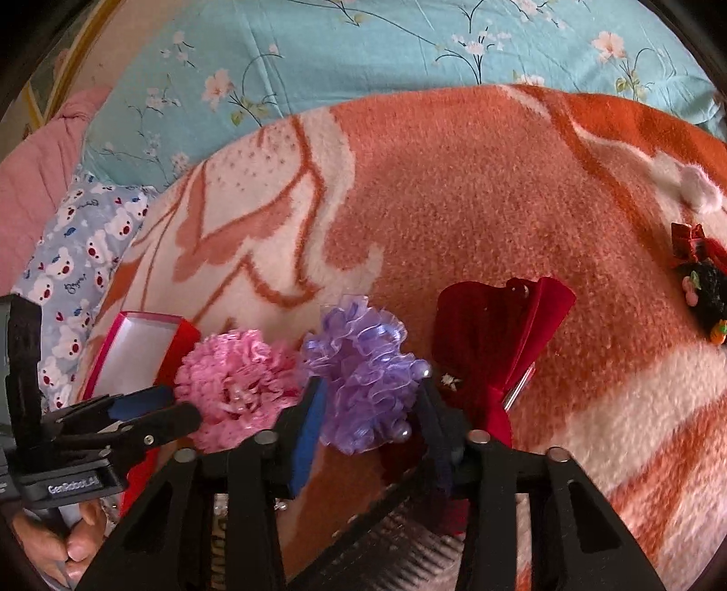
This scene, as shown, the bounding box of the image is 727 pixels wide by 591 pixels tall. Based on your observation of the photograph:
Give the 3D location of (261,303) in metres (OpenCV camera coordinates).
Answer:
(-0.097, -0.008, 0.242)

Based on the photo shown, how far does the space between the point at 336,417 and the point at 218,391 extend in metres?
0.082

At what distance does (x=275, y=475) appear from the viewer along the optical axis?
0.065m

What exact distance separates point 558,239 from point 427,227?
0.097m

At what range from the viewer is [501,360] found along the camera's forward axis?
0.113m

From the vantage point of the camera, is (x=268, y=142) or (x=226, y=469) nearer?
(x=226, y=469)

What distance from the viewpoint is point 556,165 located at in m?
0.178

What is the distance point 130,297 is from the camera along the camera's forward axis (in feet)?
1.135

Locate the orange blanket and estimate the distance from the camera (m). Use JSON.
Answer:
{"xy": [476, 190], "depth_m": 0.197}

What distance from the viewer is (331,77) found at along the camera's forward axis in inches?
10.53

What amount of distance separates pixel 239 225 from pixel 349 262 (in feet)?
0.561

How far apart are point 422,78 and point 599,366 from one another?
35.5 cm

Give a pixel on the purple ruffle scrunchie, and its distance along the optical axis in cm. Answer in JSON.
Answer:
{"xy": [363, 378], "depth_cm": 11.7}

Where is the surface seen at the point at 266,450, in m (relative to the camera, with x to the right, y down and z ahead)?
(-0.030, 0.040, 0.070)

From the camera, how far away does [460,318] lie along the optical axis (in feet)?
0.461

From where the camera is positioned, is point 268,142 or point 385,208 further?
point 268,142

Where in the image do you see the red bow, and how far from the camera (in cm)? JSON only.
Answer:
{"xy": [500, 336], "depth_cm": 12.0}

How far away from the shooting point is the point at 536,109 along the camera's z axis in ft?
0.681

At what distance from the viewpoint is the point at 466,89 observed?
9.18 inches

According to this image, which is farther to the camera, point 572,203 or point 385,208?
point 385,208
